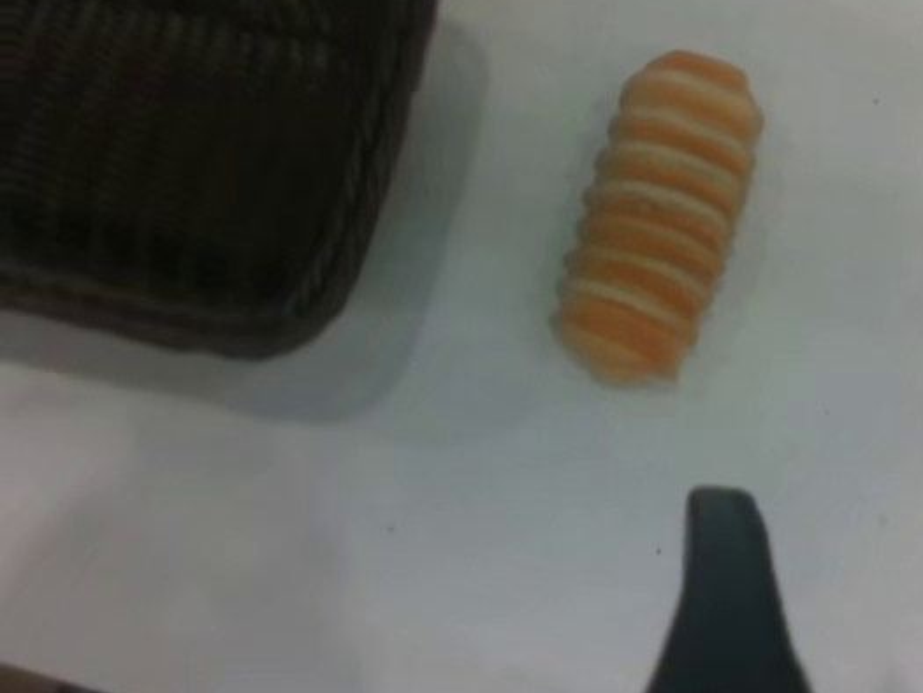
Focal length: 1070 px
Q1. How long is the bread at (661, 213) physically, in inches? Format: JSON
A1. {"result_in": 5.6}

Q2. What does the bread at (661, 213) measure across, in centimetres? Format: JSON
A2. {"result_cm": 6.2}

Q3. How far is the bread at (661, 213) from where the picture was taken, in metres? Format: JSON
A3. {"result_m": 0.420}

